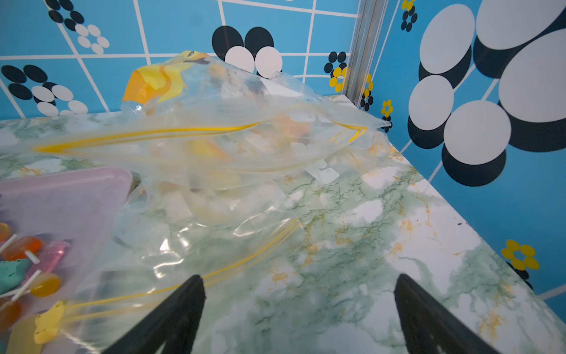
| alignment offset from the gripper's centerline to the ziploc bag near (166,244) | left by 0.121 metres and down by 0.050 metres |
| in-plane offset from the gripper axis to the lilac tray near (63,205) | left by 0.238 metres and down by 0.030 metres |
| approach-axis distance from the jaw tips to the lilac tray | 0.103 metres |
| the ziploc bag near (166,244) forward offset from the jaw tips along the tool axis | 0.074 metres |
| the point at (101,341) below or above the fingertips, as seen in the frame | below |
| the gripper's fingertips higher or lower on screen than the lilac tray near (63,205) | lower |
